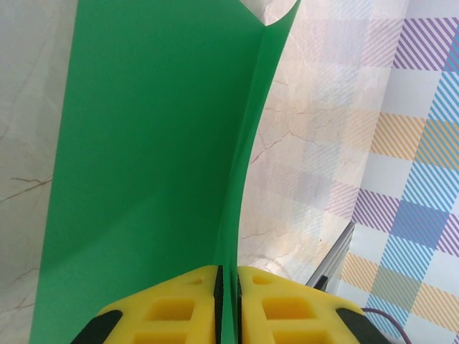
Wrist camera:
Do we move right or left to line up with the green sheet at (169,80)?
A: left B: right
A
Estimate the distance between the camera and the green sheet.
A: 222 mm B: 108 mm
B
